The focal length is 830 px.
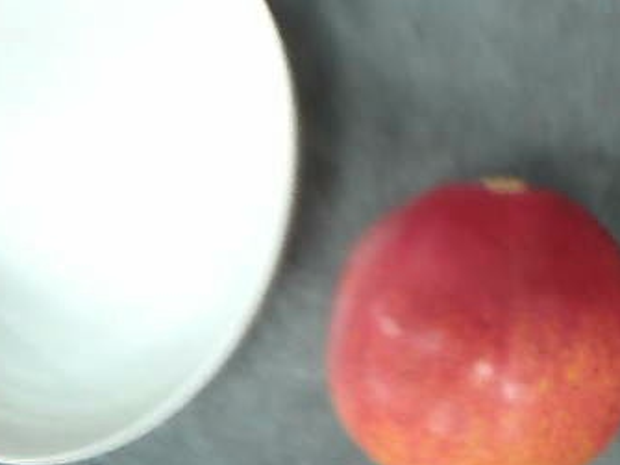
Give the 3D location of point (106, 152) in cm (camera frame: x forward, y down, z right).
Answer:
(30.8, -2.8, -7.1)

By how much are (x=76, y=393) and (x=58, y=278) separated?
0.04 m

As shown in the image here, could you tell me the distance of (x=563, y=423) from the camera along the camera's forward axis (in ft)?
0.57

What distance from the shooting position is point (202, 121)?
11.44 inches

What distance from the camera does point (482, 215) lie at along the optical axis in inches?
7.57

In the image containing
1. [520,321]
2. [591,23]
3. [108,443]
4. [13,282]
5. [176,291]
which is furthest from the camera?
[13,282]

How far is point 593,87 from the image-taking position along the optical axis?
23.7 centimetres

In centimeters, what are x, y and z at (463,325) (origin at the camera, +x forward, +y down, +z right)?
(17.7, 2.0, 3.3)

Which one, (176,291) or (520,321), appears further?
(176,291)

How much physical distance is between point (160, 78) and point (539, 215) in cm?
15.9

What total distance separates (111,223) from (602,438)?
188 mm

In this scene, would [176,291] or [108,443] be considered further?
[176,291]

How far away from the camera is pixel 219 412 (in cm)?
28.5

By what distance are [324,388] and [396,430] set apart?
8.6 centimetres

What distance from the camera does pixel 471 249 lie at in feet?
0.61

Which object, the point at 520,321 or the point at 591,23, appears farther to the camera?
the point at 591,23

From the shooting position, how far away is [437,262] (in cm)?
18.7

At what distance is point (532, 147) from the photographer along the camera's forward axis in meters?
0.24

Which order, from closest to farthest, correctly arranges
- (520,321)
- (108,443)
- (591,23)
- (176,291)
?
(520,321) → (591,23) → (108,443) → (176,291)

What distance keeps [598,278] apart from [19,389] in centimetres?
21.3

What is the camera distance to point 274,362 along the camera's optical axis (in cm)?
27.7

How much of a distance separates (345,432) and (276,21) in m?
0.14

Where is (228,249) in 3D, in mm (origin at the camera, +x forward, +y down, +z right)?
(278, 6, -26)
